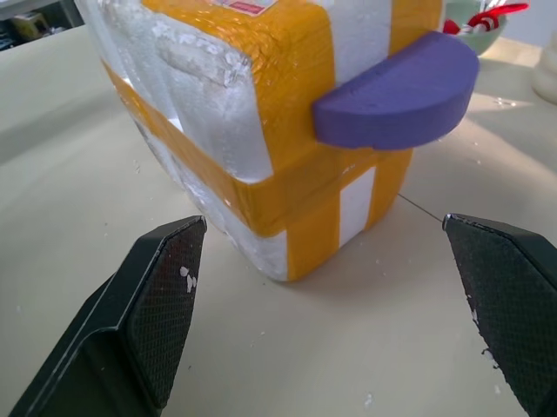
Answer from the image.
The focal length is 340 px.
The Euclidean distance from the purple handle @ (396, 82) to the spot at (513, 274) measures 12.0 cm.
The Euclidean distance from the spot at (278, 241) to the spot at (282, 27) measures 13.2 cm.
The Euclidean distance from the spot at (347, 77) to the spot at (502, 146) measures 30.8 cm.
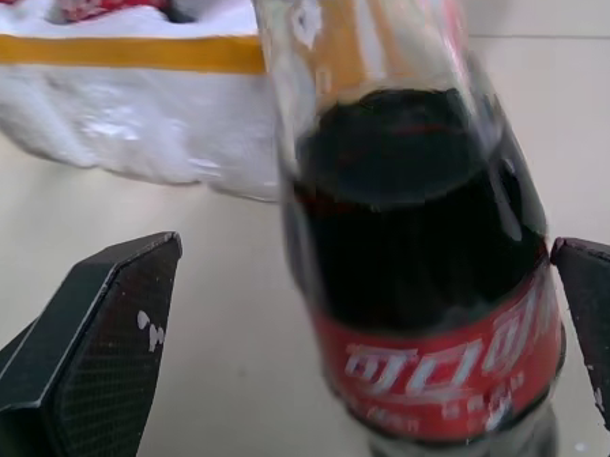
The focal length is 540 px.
The Euclidean distance from the spot at (46, 337) to the bottle @ (430, 293) measures 5.9 cm.
The Euclidean distance from the spot at (229, 163) to the spot at (172, 139) measures 3.2 cm.
The Euclidean distance from the spot at (368, 370) to the spot at (232, 153) measures 17.4 cm.
